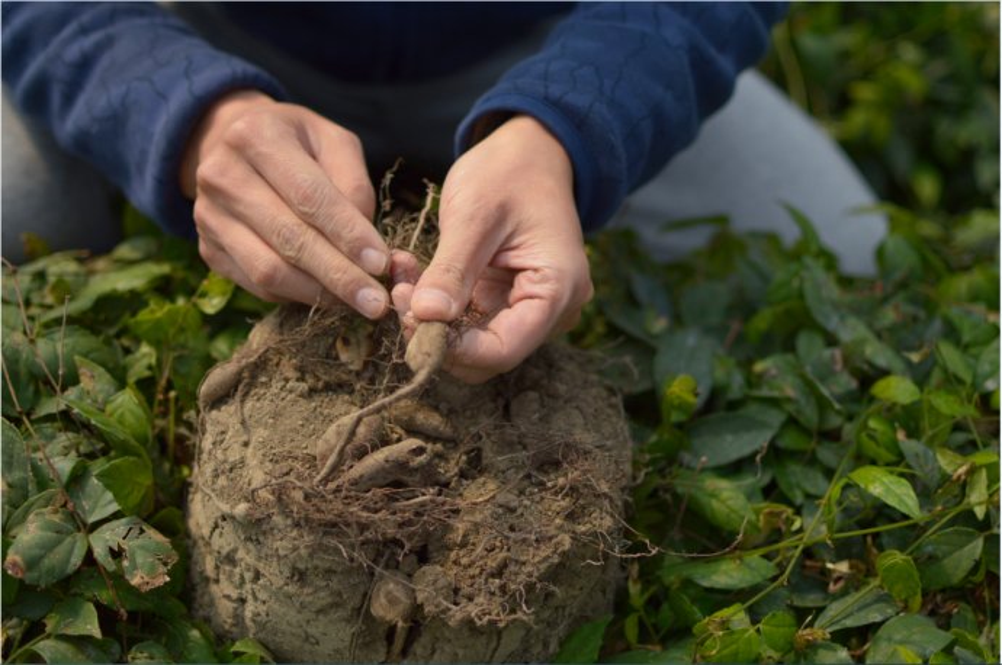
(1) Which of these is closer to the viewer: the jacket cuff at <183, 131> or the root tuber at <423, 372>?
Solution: The root tuber, it seems.
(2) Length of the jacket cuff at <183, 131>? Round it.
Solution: around 11 centimeters
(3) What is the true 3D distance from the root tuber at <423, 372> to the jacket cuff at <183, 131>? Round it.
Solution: ~26 centimeters
